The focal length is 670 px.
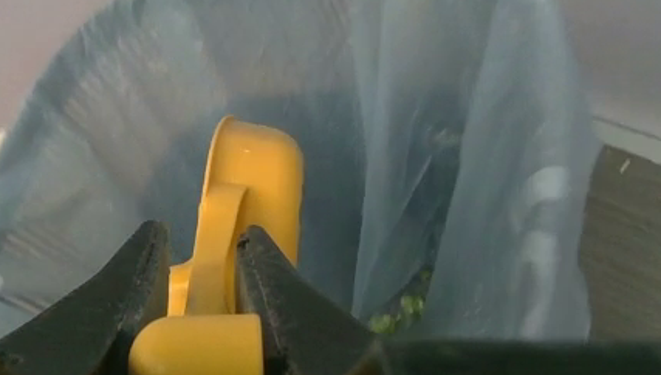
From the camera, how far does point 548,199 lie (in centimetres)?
21.8

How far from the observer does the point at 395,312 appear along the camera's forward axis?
412mm

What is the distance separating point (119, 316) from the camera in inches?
3.51

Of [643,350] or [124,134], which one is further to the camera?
[124,134]

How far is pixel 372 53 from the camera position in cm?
32.4

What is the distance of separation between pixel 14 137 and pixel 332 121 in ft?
0.538

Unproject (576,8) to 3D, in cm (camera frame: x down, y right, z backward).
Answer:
(-12.3, 16.5, -48.6)

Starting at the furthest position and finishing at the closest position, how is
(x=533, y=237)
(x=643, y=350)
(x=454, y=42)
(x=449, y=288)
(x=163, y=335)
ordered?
(x=449, y=288), (x=454, y=42), (x=533, y=237), (x=163, y=335), (x=643, y=350)

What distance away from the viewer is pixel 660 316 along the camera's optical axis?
48.3 cm

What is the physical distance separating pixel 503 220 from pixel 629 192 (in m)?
0.323

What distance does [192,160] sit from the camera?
1.226 ft

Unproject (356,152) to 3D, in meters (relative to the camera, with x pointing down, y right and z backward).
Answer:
(-0.019, 0.012, -0.367)

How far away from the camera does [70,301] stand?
0.093 meters

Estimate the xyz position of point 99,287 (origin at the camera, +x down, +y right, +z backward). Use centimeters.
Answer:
(1.5, -3.6, -10.0)

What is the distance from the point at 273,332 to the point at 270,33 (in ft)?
0.889

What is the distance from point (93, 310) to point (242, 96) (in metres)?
0.278

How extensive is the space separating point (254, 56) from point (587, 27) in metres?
0.263

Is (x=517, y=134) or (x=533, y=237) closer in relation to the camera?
(x=533, y=237)

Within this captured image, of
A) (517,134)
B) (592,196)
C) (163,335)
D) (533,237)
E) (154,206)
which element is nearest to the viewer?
(163,335)

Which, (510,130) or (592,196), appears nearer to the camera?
(510,130)

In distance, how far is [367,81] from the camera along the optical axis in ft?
1.096

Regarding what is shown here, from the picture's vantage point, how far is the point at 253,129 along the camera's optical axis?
214mm

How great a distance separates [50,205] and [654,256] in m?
0.403
